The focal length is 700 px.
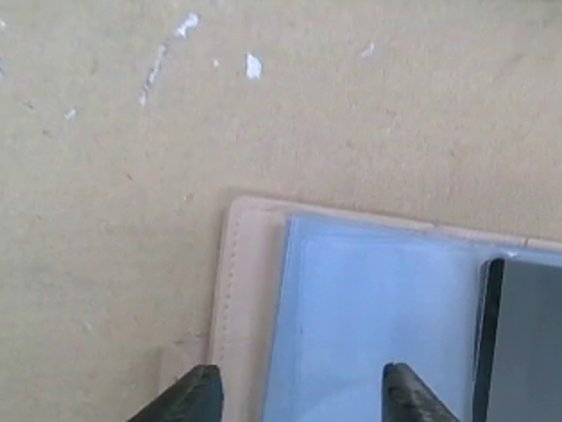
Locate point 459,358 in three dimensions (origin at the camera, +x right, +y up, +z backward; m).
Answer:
(0.057, -0.047, -0.215)

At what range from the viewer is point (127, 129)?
20.1cm

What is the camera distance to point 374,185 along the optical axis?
0.218 metres

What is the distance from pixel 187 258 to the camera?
0.666 feet

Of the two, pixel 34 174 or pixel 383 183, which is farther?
pixel 383 183

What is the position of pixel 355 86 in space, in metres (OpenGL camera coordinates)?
(0.023, 0.038, -0.218)

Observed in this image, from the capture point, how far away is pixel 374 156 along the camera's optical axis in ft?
0.716

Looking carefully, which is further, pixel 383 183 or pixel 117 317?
pixel 383 183

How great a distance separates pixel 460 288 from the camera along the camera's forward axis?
215 mm

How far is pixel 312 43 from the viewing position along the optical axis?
0.707ft

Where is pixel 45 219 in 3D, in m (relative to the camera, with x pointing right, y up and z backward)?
(-0.063, -0.002, -0.194)

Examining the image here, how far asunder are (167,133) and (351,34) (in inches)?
2.55

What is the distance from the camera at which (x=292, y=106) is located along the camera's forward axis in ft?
0.698

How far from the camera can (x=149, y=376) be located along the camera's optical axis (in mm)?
198

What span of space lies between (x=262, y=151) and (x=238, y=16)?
0.040m

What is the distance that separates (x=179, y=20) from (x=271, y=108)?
3.6 cm

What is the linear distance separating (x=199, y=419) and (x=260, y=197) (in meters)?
0.101

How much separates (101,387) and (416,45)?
141 millimetres

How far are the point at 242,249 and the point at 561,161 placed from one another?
0.115 metres

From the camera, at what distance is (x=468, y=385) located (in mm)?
214
